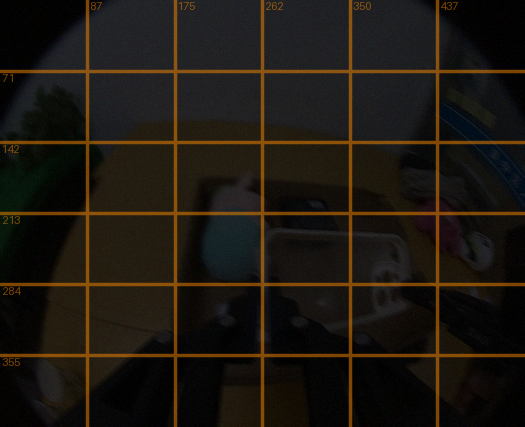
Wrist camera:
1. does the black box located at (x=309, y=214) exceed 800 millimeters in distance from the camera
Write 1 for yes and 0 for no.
0
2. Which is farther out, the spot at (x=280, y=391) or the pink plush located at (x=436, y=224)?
the pink plush located at (x=436, y=224)
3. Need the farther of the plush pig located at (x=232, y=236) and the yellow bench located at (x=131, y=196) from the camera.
the yellow bench
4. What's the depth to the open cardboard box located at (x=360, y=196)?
432 millimeters
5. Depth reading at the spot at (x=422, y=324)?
264 millimeters
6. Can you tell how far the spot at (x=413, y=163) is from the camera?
666 millimeters
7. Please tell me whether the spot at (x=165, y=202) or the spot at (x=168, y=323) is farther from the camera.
the spot at (x=165, y=202)
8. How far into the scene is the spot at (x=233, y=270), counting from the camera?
271 millimeters
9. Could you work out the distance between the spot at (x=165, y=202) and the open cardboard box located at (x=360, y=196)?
449 millimeters
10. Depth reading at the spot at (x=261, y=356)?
248 millimeters
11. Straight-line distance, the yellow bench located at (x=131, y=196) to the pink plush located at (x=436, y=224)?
852 millimeters
